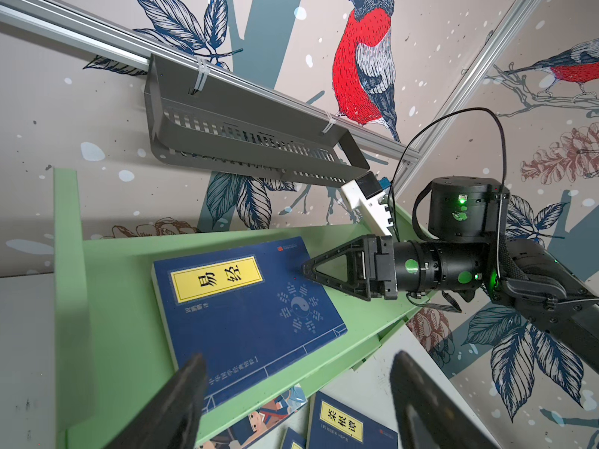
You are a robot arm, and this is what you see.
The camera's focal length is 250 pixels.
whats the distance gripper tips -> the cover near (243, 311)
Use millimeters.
About 168 mm.
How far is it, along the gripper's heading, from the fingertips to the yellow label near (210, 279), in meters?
About 0.144 m, forward only.
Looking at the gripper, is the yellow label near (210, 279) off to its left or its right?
Left, no doubt.
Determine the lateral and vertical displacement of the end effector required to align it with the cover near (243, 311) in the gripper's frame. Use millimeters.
Go 52 mm left and 101 mm down.
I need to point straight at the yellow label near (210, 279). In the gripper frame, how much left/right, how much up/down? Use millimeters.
It's 86 mm left and 79 mm down.
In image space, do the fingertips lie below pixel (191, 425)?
No.
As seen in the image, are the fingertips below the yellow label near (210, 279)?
Yes.
